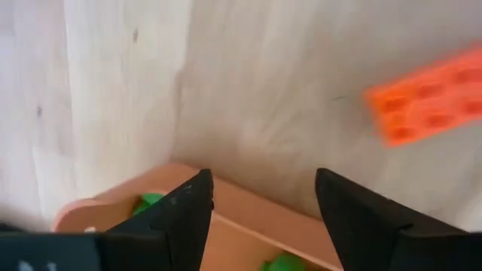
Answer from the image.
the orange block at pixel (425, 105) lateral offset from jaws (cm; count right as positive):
8.0
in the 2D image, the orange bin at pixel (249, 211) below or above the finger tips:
below
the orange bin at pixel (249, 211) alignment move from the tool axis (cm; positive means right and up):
(-0.6, -4.0)
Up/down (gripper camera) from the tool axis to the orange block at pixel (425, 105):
up
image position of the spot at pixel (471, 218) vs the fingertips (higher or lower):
lower
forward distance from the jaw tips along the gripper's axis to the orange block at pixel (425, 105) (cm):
2.1
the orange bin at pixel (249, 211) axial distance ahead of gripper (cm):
3.1
